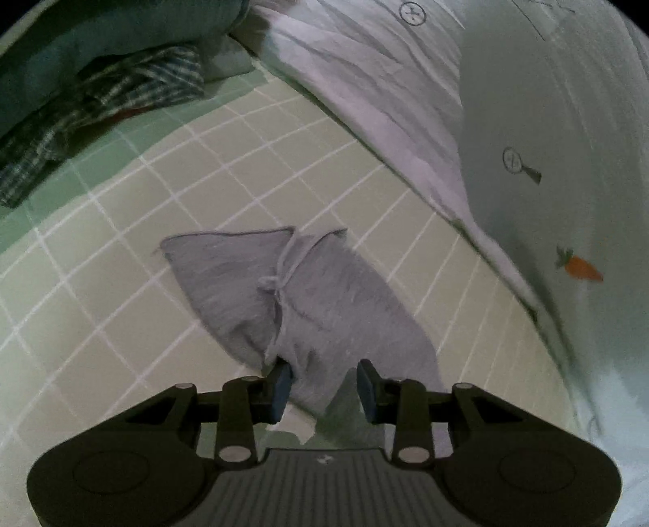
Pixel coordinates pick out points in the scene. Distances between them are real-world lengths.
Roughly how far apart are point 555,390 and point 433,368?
0.291 metres

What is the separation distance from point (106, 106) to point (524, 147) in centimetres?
35.7

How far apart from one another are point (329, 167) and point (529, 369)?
0.327m

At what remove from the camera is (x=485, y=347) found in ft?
0.880

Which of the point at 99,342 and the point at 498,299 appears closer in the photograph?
the point at 99,342

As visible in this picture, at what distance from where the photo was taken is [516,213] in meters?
0.266

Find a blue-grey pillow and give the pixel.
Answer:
(101,41)

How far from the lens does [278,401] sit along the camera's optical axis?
101 mm

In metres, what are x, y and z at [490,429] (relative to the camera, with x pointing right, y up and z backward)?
(0.044, -0.035, -0.063)

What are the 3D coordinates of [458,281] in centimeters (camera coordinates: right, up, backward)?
(13.9, 1.2, -27.8)

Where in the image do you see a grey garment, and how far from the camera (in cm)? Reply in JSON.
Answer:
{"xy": [324, 300], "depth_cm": 19.6}

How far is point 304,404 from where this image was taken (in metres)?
0.170

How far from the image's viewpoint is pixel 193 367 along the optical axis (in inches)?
6.06

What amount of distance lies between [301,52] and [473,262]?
291 mm

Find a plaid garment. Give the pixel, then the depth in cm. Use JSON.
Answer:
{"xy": [101, 106], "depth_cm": 13.9}

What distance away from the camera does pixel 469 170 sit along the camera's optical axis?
0.278 m

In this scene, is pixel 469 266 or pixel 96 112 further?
pixel 469 266

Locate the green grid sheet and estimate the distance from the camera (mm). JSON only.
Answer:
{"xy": [121, 264], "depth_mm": 151}

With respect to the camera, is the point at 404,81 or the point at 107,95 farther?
the point at 404,81

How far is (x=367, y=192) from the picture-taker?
0.258m

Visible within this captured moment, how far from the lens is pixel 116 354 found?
0.136 m
